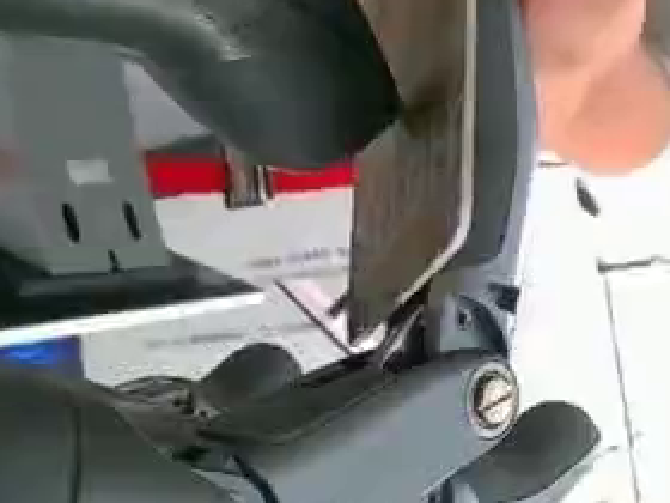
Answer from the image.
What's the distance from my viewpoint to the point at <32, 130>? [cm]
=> 121.7 cm
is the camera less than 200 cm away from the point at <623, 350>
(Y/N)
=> N
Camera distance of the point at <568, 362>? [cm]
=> 544.7 cm
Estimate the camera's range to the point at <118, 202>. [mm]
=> 1306 mm
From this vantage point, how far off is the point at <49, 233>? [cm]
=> 120.4 cm
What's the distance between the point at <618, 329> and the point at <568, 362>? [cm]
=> 47.3 cm
